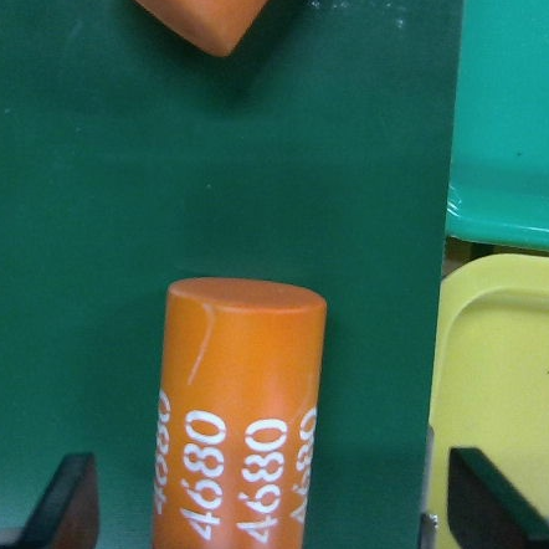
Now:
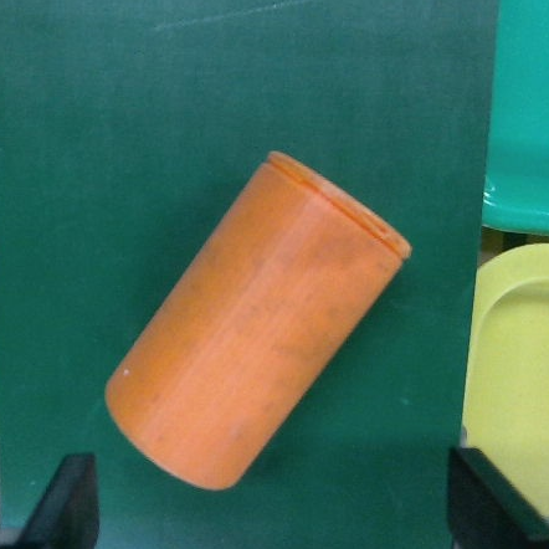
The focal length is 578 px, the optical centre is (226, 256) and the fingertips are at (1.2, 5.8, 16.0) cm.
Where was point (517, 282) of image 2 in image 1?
[484, 290]
